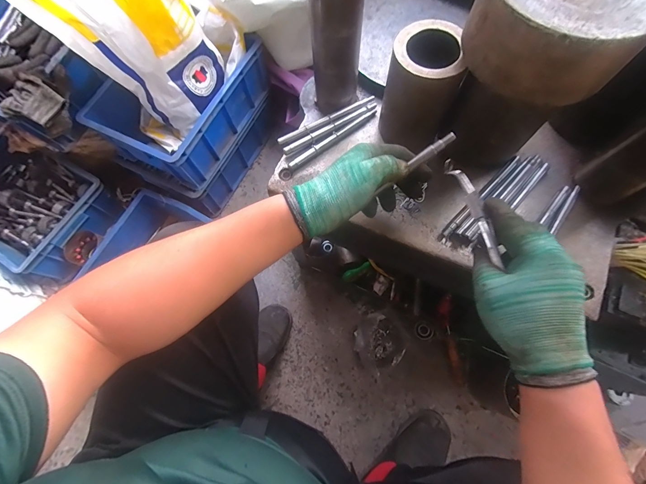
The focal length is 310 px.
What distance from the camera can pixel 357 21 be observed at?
1.201 feet

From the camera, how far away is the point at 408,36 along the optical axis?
0.354 metres

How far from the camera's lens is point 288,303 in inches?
32.73

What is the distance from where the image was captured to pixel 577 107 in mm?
435

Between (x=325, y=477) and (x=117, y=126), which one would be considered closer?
(x=325, y=477)

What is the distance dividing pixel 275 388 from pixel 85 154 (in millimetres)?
820

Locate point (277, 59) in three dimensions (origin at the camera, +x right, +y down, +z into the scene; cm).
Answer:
(-12.1, -48.8, 81.3)

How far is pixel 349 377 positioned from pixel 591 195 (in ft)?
2.004

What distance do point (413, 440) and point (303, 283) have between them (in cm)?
44.2

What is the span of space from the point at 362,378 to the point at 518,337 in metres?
0.576

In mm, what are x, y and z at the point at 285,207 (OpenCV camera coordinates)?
(-38, -35, 308)

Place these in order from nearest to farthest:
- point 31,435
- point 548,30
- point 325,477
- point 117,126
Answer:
point 31,435, point 548,30, point 325,477, point 117,126

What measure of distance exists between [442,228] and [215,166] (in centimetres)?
61.3

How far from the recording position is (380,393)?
75.5 centimetres

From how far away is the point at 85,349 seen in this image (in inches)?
10.79

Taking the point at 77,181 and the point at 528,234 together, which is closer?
the point at 528,234

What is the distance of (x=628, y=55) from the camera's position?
25.1 cm

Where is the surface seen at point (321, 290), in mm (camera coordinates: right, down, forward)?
(-4, 132, 837)

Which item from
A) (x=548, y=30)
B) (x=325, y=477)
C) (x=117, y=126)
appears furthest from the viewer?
(x=117, y=126)

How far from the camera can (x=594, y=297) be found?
1.265 ft

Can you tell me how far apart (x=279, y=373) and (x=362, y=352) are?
218 mm

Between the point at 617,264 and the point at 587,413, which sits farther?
the point at 617,264

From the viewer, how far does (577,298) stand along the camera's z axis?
253 millimetres
